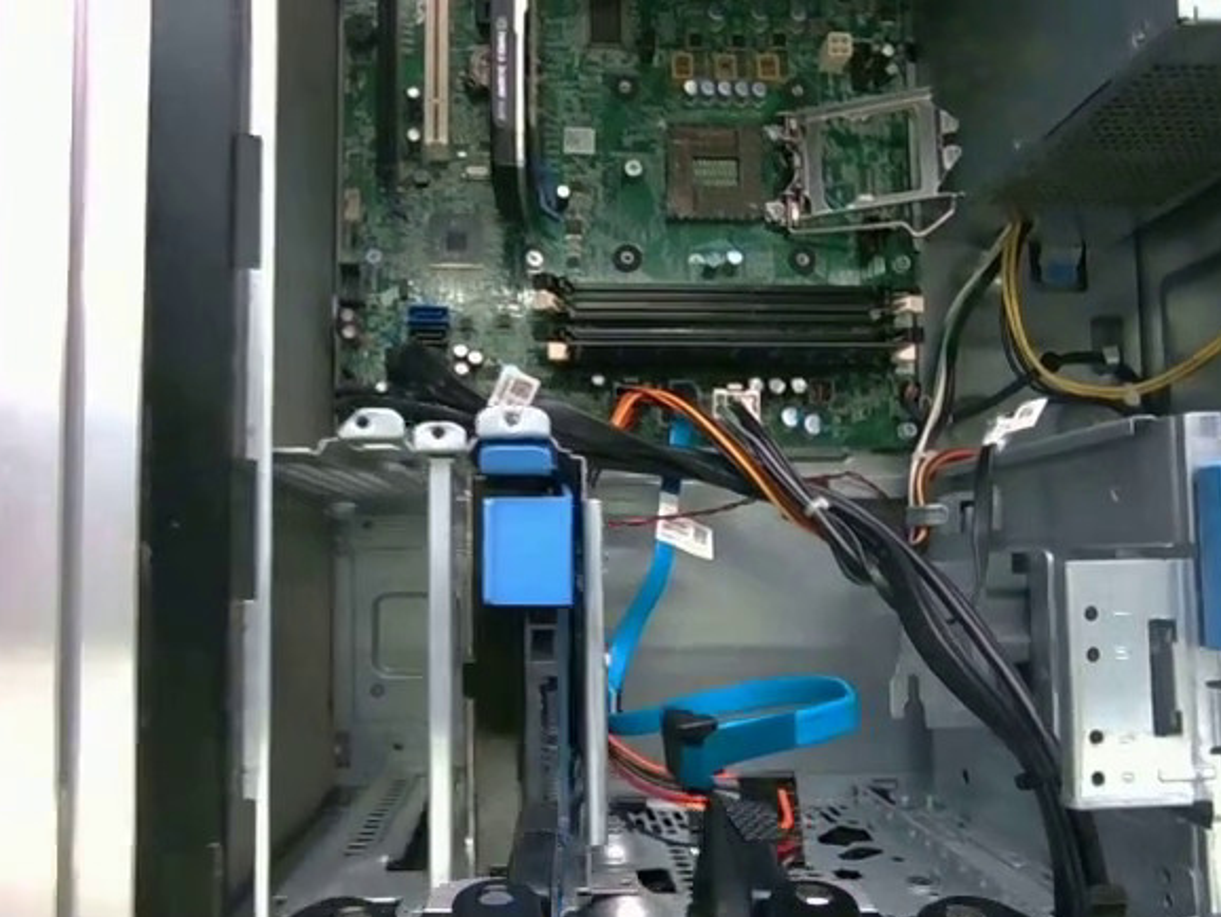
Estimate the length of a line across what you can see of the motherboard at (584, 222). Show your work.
Physical size ~ 24.2 cm
Edges: (341, 217), (924, 229)
Size in the image = sqrt((924 - 341)**2 + (229 - 217)**2) = 583 px
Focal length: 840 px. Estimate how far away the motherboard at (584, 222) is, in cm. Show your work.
Depth = focal length * physical size / size in the image = 840 * 24.2 / 583 = 34.9 cm
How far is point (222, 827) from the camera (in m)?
0.181
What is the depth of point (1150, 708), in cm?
20.5
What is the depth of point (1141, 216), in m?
0.343
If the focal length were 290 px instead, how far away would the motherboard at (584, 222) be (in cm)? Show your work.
Depth = focal length * physical size / size in the image = 290 * 24.2 / 583 = 12.0 cm
